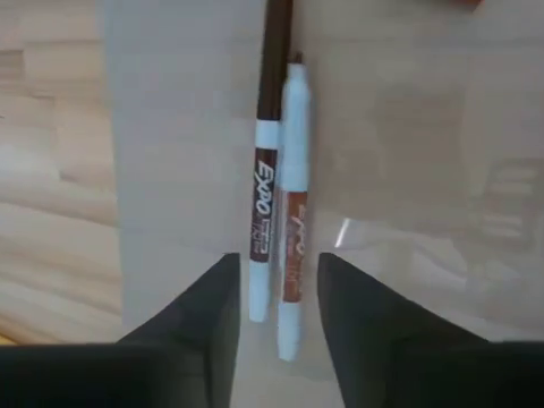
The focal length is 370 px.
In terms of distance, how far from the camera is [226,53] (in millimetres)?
155

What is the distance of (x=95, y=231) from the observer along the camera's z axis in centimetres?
20.5

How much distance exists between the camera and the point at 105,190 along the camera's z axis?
0.20m

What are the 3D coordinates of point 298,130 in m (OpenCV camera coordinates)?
(0.010, -0.027, 0.138)

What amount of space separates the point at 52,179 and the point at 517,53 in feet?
0.74

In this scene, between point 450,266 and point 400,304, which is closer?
point 400,304

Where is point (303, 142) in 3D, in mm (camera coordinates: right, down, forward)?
(11, -23, 140)

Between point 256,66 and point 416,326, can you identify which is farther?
point 256,66

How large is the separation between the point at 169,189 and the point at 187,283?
0.05m

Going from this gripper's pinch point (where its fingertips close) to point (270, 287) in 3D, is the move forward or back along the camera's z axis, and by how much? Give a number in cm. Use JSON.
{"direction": "forward", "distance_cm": 5.5}

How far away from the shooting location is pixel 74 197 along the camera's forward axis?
204mm

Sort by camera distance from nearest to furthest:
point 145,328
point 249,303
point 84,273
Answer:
point 145,328
point 249,303
point 84,273

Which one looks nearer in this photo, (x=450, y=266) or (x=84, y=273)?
(x=450, y=266)

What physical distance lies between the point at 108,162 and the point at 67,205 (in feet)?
0.14

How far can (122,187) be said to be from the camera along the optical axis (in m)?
0.19

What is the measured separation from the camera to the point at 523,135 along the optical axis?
126mm

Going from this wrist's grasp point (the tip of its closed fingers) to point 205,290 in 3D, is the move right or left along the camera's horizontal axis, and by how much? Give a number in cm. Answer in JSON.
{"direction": "left", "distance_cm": 1.7}

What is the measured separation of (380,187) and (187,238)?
9.6 cm

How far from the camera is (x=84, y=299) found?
22.1 centimetres

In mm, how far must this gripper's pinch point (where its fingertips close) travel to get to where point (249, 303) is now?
64

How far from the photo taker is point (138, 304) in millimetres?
206

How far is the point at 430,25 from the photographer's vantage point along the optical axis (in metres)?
0.13

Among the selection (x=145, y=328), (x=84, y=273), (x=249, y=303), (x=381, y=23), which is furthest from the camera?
(x=84, y=273)

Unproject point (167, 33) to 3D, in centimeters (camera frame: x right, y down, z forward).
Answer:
(-4.7, -7.6, 16.2)

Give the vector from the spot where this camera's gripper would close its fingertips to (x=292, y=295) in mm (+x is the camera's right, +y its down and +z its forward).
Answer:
(6, 20, 48)

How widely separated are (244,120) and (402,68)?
0.213ft

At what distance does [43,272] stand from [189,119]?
152 millimetres
